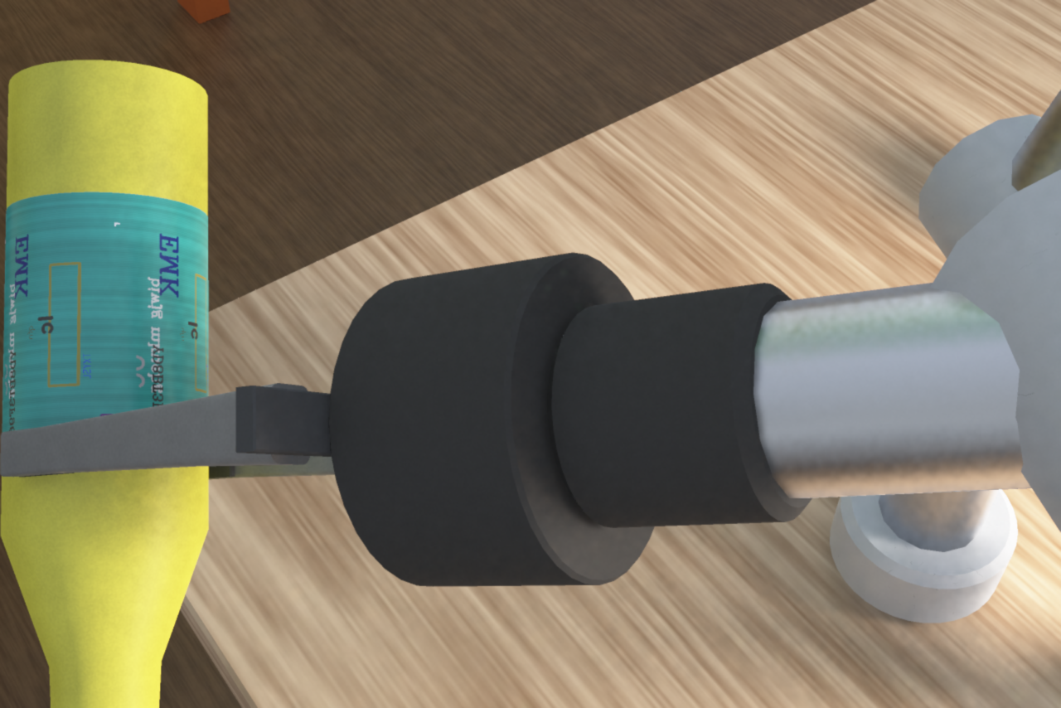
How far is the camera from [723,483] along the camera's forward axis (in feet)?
0.917

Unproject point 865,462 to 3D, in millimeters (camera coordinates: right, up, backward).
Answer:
(68, -22, -268)

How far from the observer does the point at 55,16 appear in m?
2.156

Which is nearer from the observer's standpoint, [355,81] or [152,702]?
[152,702]

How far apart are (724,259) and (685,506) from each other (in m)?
0.446

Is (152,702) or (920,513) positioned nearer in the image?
(152,702)

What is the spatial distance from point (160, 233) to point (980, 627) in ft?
1.253

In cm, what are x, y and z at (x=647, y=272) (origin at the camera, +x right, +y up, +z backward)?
(6.3, 4.4, -71.5)

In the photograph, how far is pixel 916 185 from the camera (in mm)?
764

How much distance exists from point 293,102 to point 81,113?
166.3 cm

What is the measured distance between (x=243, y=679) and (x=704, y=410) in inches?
13.39

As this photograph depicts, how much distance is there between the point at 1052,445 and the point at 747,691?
0.333 metres

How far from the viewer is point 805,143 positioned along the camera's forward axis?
788mm

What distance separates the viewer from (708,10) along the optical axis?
217.8cm

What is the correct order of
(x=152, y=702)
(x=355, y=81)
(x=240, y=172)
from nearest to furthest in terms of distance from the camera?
(x=152, y=702) < (x=240, y=172) < (x=355, y=81)

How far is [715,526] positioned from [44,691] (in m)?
0.985

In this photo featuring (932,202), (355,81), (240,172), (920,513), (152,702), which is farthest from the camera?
(355,81)

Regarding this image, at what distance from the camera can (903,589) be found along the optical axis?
0.554 metres

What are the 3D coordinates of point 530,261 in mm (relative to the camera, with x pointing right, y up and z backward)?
(0, 22, -314)

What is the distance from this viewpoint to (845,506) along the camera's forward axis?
0.573 metres

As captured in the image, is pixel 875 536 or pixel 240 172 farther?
pixel 240 172

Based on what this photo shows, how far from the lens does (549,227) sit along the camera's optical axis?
73.8 centimetres

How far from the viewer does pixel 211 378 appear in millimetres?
663
